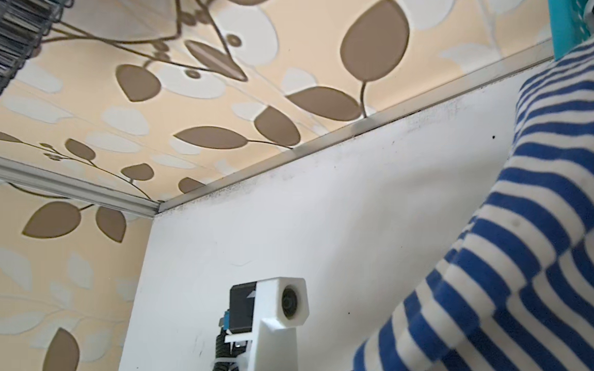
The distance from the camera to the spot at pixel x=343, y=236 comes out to four hundred thirty-three millimetres.
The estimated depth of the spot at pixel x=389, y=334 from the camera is eighty millimetres.
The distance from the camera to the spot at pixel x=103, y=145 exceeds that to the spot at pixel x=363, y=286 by three hundred eleven millimetres.
